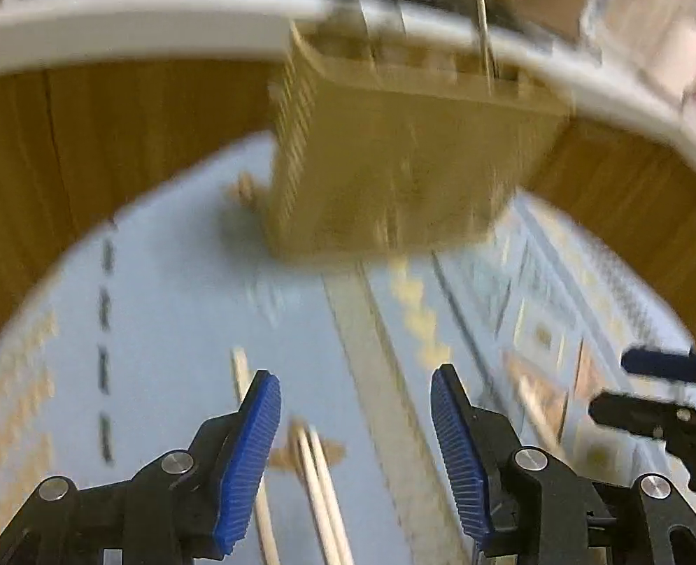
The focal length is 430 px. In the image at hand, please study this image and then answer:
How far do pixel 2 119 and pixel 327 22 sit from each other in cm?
33.7

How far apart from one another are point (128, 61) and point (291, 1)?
16.1cm

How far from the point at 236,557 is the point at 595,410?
7.34 inches

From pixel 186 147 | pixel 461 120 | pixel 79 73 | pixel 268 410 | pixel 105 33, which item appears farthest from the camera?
pixel 186 147

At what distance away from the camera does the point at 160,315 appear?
0.791 feet

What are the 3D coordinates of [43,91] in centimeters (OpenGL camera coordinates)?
(-28.9, 17.8, -30.3)

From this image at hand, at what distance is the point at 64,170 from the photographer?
15.01 inches

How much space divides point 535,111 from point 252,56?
0.852ft

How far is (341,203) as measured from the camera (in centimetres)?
25.2

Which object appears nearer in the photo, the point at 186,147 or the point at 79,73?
the point at 79,73

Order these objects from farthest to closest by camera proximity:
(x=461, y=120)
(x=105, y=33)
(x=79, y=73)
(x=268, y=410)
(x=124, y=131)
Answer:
(x=124, y=131) → (x=79, y=73) → (x=105, y=33) → (x=461, y=120) → (x=268, y=410)

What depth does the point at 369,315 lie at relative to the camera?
0.279 meters

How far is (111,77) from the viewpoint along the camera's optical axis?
32.4cm

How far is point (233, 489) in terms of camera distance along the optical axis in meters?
0.077

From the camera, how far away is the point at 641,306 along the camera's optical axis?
35.8 cm

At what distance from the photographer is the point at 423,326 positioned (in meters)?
0.283

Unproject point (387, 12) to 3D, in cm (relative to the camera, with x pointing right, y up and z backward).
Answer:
(4.1, 28.8, -39.6)

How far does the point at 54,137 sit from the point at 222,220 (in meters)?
0.239

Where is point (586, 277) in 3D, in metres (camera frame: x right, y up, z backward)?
(0.223, 0.004, -0.360)

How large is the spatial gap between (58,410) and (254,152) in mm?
263

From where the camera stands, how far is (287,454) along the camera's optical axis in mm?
211

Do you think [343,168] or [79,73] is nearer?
[343,168]

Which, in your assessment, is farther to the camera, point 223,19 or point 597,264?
point 597,264
